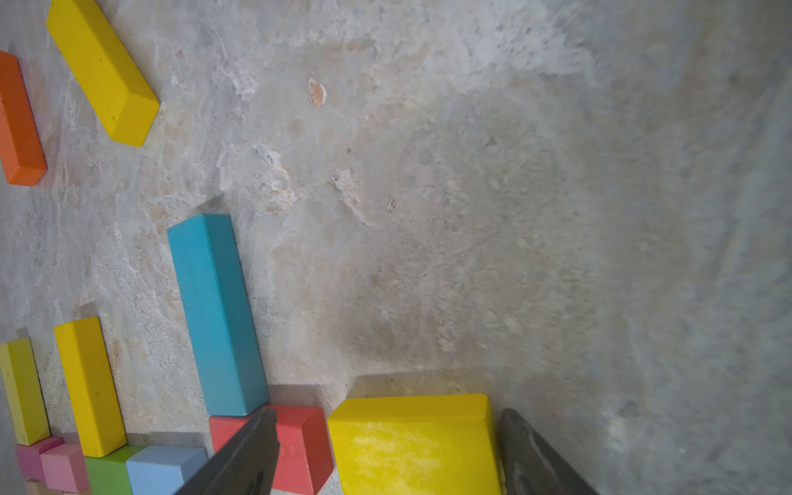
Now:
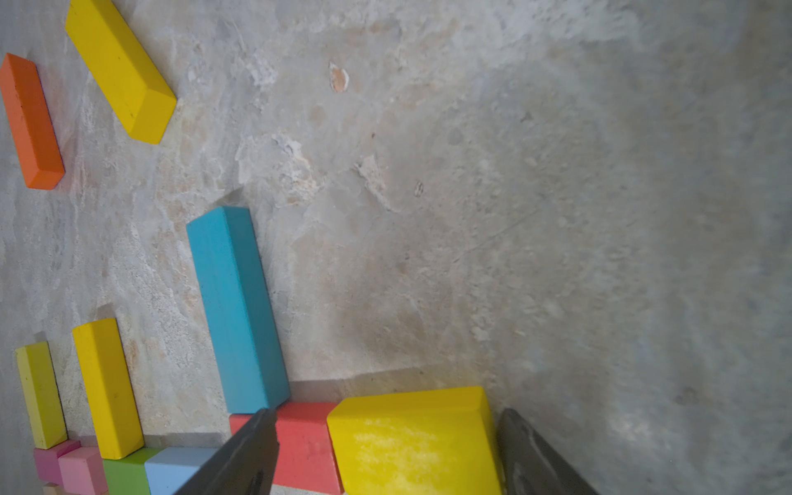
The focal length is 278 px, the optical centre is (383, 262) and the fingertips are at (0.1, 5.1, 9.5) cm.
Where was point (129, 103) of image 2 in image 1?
[110, 106]
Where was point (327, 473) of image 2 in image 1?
[300, 475]
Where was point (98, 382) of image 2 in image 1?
[80, 380]
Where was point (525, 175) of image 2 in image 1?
[488, 197]
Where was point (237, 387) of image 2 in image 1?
[217, 389]
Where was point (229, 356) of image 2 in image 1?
[209, 360]
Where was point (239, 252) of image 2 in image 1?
[218, 259]
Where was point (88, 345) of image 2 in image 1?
[70, 343]
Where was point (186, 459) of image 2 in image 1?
[168, 458]
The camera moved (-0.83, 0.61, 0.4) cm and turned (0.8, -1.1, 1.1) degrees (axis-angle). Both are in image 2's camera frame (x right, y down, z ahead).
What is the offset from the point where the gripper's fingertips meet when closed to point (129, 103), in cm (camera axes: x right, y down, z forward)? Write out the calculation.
Match in image 1: (110, 106)
Lens distortion: small
Without the rotation = (110, 106) rotated by (-0.8, 1.1, -1.1) degrees = (119, 119)
Shift in y = 119 - 103 = 16 px
Pixels from centre = 119 - 262 = -143 px
Depth = (focal length · move down - pixels from centre · move ahead) / shift = (278 · 0.61 - (-143) · 0.4) / 16 = (169.58 - (-57.2)) / 16 = 226.78 / 16 = 14.2 cm
Right of the camera ≈ -13.0 cm
Down from the camera ≈ -7.6 cm
Offset = (right, down, depth) - fingertips = (-13.0, -7.6, 14.2) - (0.1, 5.1, 9.5) = (-13.1, -12.7, 4.7) cm
Would the fingertips close on that exact spot? no
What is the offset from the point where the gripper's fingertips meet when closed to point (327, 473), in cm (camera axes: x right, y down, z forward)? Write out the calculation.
Match in image 1: (300, 475)
Lens distortion: small
Without the rotation = (300, 475) rotated by (-0.8, 1.1, -1.1) degrees = (309, 482)
Shift in x = 309 - 327 = -18 px
Pixels from centre = 309 - 383 = -74 px
Depth = (focal length · move right - pixels from centre · move ahead) / shift = (278 · (-0.83) - (-74) · 0.4) / (-18) = (-230.74 - (-29.6)) / (-18) = -201.14 / (-18) = 11.2 cm
Right of the camera ≈ -2.3 cm
Down from the camera ≈ 7.9 cm
Offset = (right, down, depth) - fingertips = (-2.3, 7.9, 11.2) - (0.1, 5.1, 9.5) = (-2.4, 2.8, 1.7) cm
Would the fingertips close on that exact spot? no
